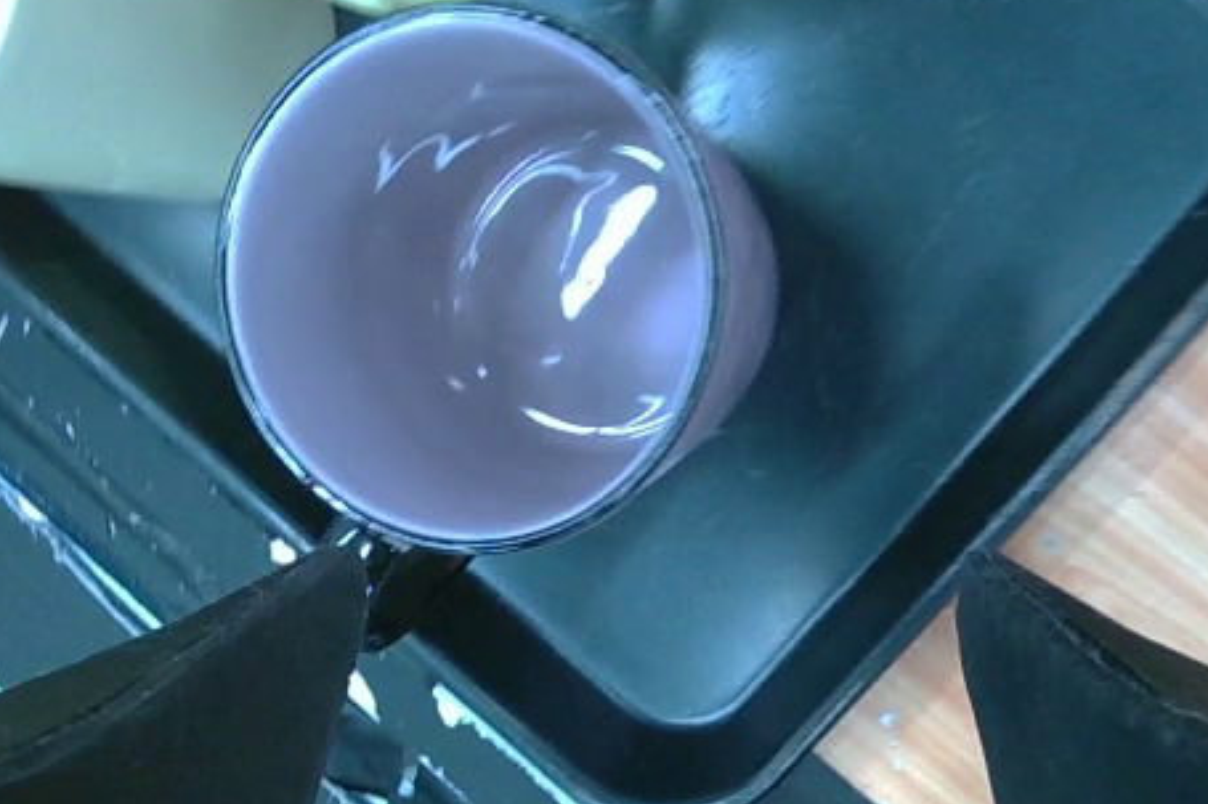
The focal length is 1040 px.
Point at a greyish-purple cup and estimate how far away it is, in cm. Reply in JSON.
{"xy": [500, 282], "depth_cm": 25.1}
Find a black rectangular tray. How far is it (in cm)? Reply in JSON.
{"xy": [1031, 65], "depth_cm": 22.3}
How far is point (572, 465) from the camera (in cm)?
23.3
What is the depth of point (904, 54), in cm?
22.9
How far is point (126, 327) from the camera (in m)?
0.267
